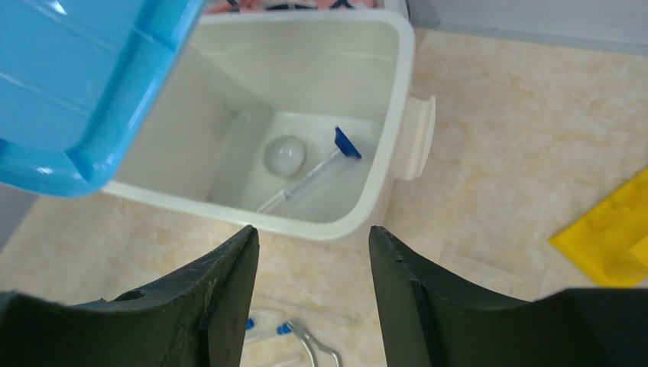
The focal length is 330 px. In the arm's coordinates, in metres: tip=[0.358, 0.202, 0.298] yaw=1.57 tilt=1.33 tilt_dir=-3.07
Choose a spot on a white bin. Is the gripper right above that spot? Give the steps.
White bin: at (298, 73)
Going straight down, the gripper lands at: (384, 302)
Gap right in the image ≈ -0.077 m
Gap up in the image ≈ 0.274 m
Image right, in the arm's axes = (cos(yaw), sin(yaw)) = (cos(1.57), sin(1.57)) = (0.001, 1.000)
Image up, in the arm's axes = (-sin(yaw), cos(yaw)) = (-1.000, 0.001)
Move = gap right × image right + gap up × image up = -0.077 × (0.001, 1.000) + 0.274 × (-1.000, 0.001) = (-0.274, -0.077) m
Target = tip + move = (0.358, 0.202) + (-0.274, -0.077) = (0.084, 0.125) m
Distance to move = √((-0.274)² + (-0.077)²) = 0.285 m
Lined up (within 0.02 m)? 0.285 ≥ 0.02, so no
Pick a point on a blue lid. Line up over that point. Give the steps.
Blue lid: at (91, 51)
Going straight down, the gripper lands at: (384, 302)
Gap right in the image ≈ -0.102 m
Gap up in the image ≈ 0.086 m
Image right, in the arm's axes = (cos(yaw), sin(yaw)) = (cos(1.57), sin(1.57)) = (0.001, 1.000)
Image up, in the arm's axes = (-sin(yaw), cos(yaw)) = (-1.000, 0.001)
Move = gap right × image right + gap up × image up = -0.102 × (0.001, 1.000) + 0.086 × (-1.000, 0.001) = (-0.086, -0.102) m
Target = tip + move = (0.358, 0.202) + (-0.086, -0.102) = (0.272, 0.100) m
Distance to move = √((-0.086)² + (-0.102)²) = 0.133 m
Lined up to begin with (within 0.02 m)? 0.133 ≥ 0.02, so no
